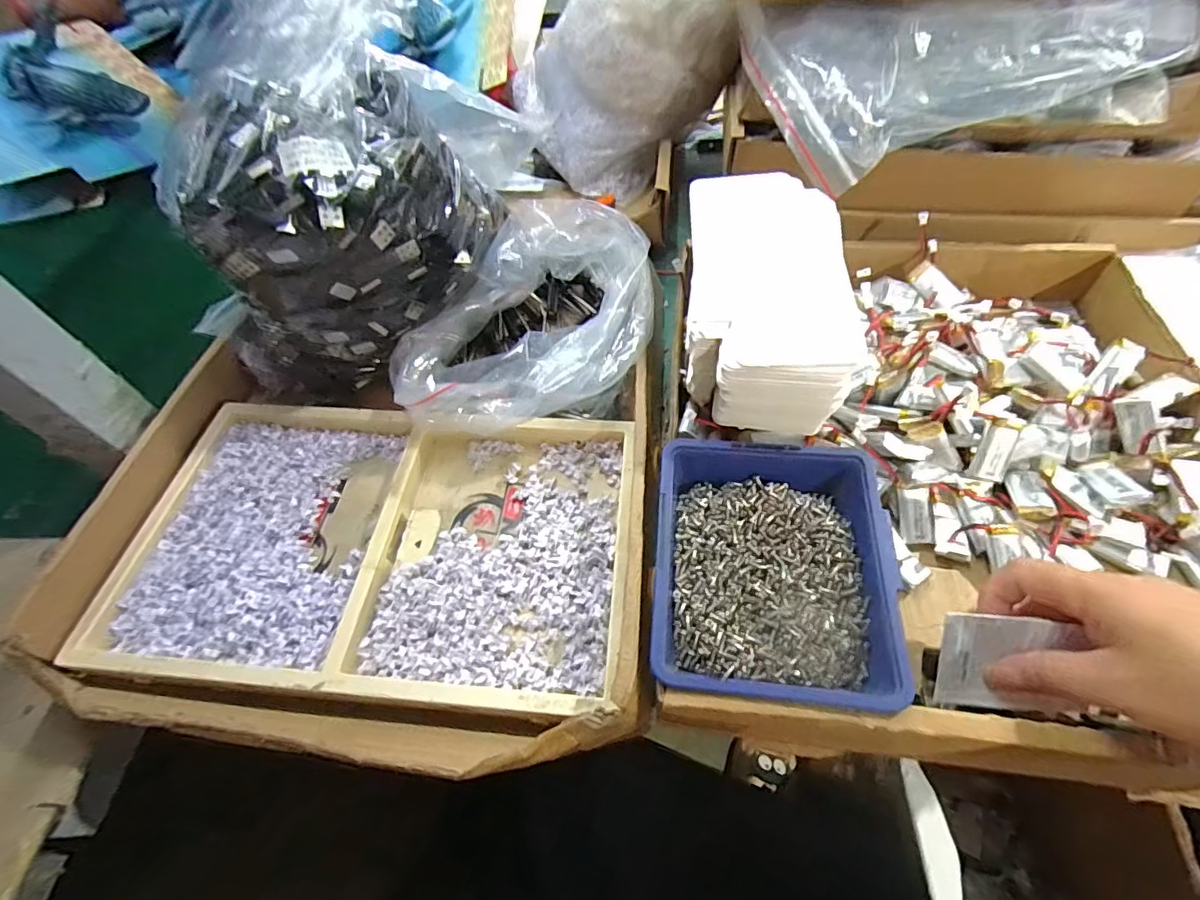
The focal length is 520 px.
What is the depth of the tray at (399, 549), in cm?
34.4
